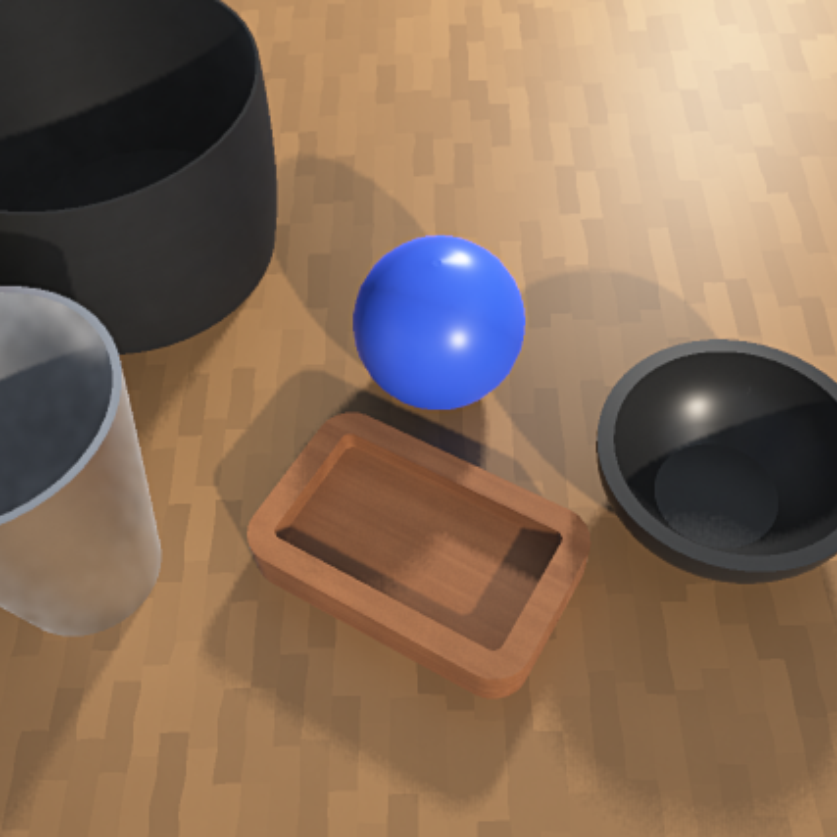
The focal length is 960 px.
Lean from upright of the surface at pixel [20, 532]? 8 degrees
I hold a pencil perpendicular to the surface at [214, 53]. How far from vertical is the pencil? 88 degrees
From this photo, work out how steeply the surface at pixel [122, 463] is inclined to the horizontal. 81 degrees
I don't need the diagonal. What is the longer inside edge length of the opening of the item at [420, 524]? 3.1 inches
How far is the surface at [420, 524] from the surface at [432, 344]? 2.2 inches
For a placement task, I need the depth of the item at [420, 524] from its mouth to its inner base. 0.3 inches
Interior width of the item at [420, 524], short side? 1.7 inches
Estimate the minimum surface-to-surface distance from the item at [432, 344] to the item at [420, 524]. 0.4 inches
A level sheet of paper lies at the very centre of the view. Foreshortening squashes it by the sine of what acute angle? 55 degrees
